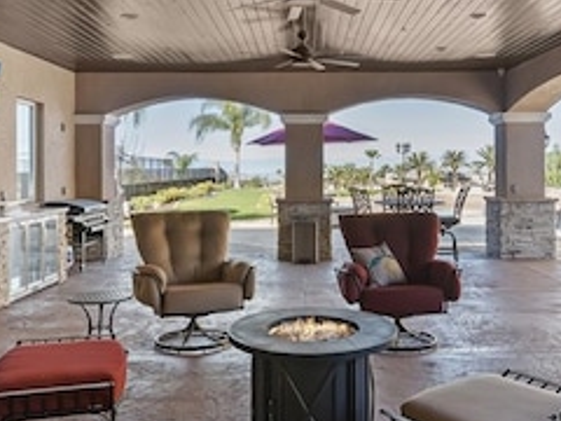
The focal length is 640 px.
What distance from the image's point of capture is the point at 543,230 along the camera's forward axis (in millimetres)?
9532

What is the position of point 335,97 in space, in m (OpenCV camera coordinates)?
(0.87, -1.77, 9.75)

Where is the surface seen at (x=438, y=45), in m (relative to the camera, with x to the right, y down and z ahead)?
(2.00, -2.09, 7.88)

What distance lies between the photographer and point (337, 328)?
10.6 feet

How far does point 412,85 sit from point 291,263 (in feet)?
10.9

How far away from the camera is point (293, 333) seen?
3161mm

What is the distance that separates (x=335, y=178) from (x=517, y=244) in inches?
439

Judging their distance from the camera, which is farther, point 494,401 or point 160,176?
point 160,176

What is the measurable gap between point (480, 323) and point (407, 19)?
123 inches

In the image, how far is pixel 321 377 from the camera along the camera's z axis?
295 centimetres

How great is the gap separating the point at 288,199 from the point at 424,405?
7.23 metres

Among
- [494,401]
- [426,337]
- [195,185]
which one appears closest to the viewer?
[494,401]

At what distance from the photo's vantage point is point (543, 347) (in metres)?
5.04

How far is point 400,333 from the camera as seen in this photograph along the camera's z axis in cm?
538

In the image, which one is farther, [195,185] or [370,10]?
[195,185]

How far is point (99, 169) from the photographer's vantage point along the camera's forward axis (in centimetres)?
1000

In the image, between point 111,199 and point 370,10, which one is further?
point 111,199

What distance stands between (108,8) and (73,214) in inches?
146

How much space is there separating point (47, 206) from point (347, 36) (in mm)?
4437

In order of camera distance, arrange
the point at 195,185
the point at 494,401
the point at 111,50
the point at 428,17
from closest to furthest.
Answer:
the point at 494,401 < the point at 428,17 < the point at 111,50 < the point at 195,185

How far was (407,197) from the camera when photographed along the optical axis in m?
10.8

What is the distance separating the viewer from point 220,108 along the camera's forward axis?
79.1 ft

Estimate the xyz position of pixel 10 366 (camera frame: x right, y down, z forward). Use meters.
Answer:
(-1.25, 0.71, 3.07)
